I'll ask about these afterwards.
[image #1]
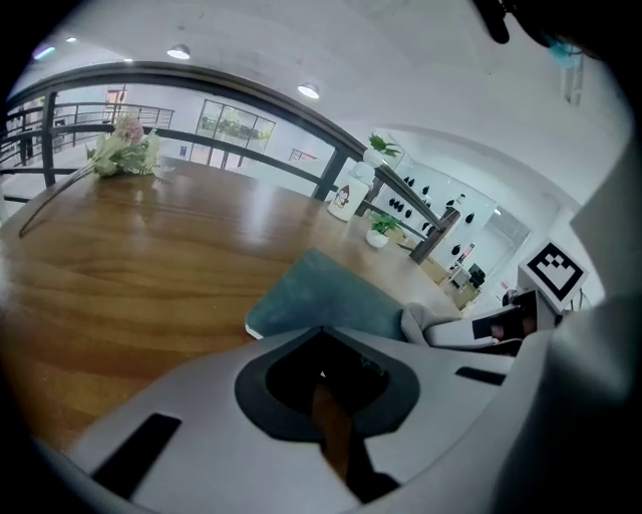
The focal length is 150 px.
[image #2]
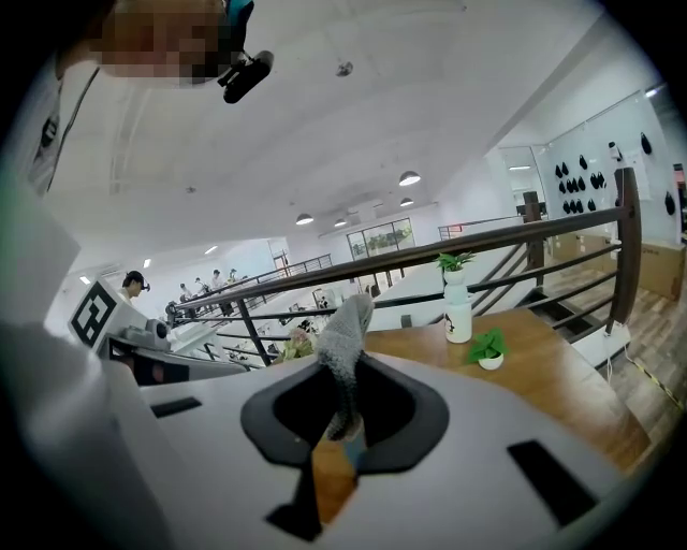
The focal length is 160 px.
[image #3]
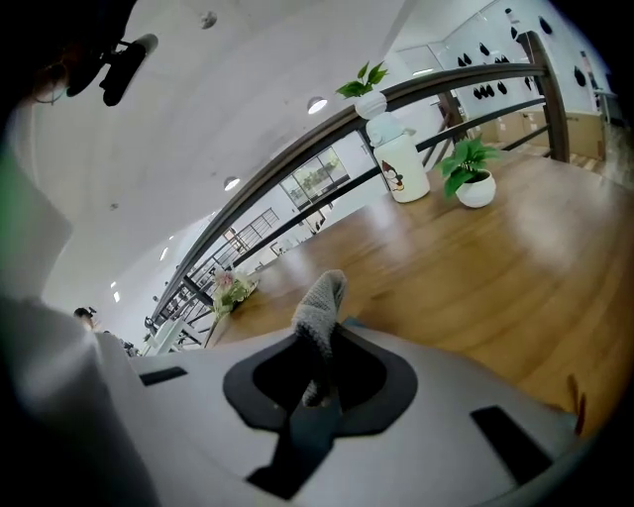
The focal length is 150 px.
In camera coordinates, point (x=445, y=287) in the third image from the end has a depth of 140.3 inches.
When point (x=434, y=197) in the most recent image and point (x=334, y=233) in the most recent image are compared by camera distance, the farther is point (x=334, y=233) in the most recent image.
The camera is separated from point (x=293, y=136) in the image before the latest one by 95.6 inches.
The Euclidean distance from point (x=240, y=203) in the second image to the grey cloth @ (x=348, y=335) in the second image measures 171.1 inches.
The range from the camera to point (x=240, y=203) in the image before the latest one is 127.9 inches.
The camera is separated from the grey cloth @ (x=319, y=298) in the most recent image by 4.1 inches.
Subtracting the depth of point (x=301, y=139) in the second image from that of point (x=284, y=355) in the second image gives -79.1 inches.
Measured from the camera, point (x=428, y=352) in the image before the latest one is 16.5 inches away.
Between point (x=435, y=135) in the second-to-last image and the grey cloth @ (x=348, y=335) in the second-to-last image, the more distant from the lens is point (x=435, y=135) in the second-to-last image.
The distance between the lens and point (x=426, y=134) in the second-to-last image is 111.8 inches.
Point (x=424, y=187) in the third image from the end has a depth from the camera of 129.2 inches.
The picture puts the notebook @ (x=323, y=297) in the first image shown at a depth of 5.6 inches.
